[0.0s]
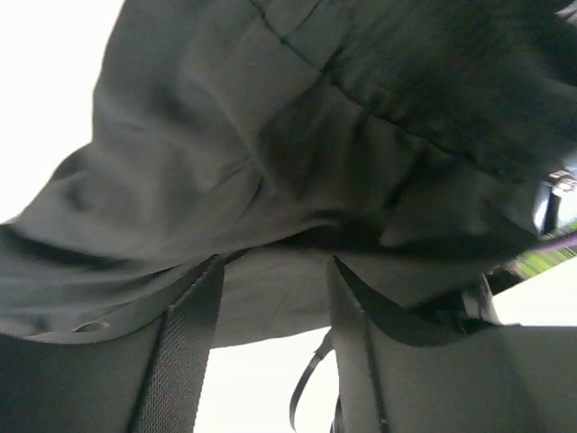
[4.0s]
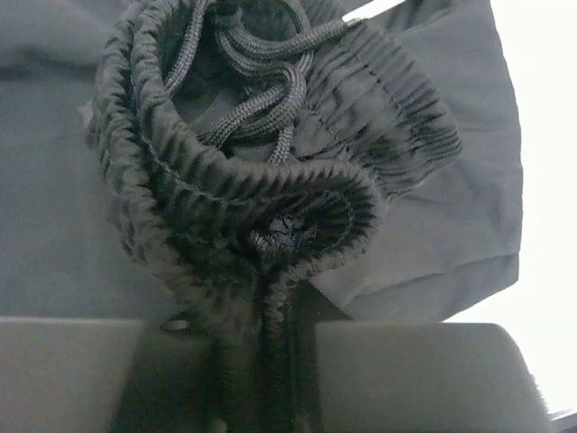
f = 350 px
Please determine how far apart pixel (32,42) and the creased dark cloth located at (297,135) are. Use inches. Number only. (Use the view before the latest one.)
5.0

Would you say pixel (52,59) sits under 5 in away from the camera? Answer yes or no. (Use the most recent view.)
No.

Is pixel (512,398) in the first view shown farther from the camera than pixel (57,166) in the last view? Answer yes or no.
No.

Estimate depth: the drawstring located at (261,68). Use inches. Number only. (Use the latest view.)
4.7

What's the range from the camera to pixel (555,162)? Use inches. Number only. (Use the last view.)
11.7

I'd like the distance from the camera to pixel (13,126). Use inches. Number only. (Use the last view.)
6.9

